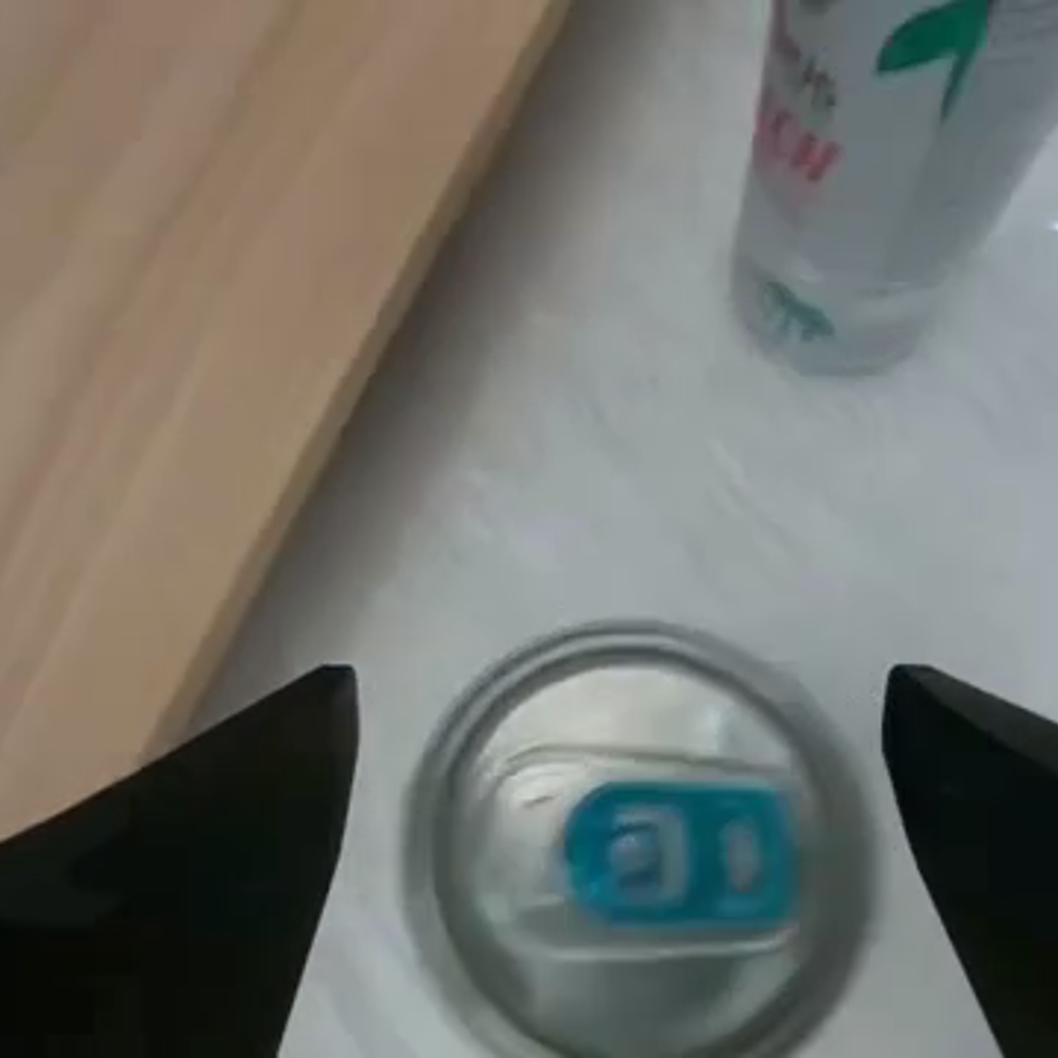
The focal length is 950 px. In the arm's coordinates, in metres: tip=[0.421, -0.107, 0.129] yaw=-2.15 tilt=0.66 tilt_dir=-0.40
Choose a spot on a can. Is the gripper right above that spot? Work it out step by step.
Can: pixel (630, 886)
Where the gripper would land: (644, 772)
Offset right in the image ~ -0.005 m
Offset up in the image ~ -0.027 m
Image right, in the arm's axes = (cos(yaw), sin(yaw)) = (cos(-2.15), sin(-2.15)) = (-0.547, -0.837)
Image up, in the arm's axes = (-sin(yaw), cos(yaw)) = (0.837, -0.547)
Move = offset right * image right + offset up * image up = -0.005 * (-0.547, -0.837) + (-0.027) * (0.837, -0.547) = (-0.020, 0.019) m
Goal = tip + move = (0.421, -0.107) + (-0.020, 0.019) = (0.401, -0.088) m
Distance to move = sqrt((-0.020)**2 + 0.019**2) = 0.028 m
Lined up (within 0.02 m)? 0.028 >= 0.02, so no
